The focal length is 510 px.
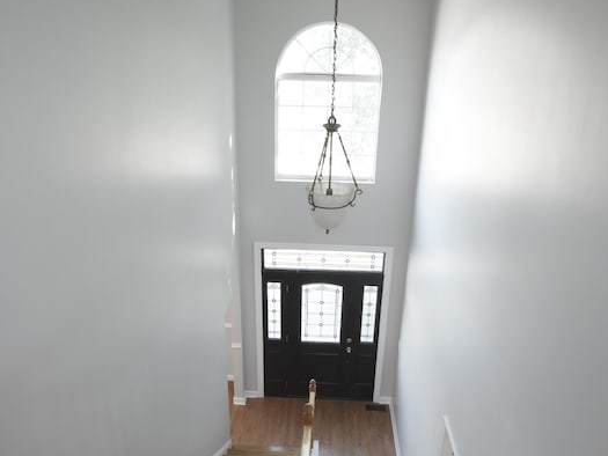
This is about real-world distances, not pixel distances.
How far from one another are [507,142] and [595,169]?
3.39ft

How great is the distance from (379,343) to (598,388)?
5318 mm

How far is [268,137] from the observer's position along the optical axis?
242 inches

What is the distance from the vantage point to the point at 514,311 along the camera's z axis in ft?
9.17

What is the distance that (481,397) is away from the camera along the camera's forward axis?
3.31m

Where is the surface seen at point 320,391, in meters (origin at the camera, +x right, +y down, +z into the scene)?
(0.24, 2.45, 7.60)

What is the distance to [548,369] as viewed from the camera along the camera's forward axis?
2.39 m

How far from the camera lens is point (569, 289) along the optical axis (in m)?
2.21

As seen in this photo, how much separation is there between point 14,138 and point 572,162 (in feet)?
7.31

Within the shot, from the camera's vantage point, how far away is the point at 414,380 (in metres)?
5.75

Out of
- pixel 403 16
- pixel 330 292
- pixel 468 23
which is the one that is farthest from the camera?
pixel 330 292

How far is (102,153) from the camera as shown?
2.44 meters

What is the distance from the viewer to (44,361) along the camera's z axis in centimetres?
204

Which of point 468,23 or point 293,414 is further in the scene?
point 293,414

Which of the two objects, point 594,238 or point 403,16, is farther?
point 403,16

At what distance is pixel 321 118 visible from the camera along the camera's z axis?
6303mm

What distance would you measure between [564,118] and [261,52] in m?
4.21

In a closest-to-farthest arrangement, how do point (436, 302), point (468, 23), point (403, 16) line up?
point (468, 23) < point (436, 302) < point (403, 16)

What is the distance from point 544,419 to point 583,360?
0.49 metres

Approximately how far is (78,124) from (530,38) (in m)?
2.33

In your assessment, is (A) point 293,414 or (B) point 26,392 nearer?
(B) point 26,392

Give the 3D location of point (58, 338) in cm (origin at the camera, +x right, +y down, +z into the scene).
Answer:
(-104, 47, 213)

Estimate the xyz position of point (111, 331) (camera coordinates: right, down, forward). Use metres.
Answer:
(-1.02, 0.55, 2.67)
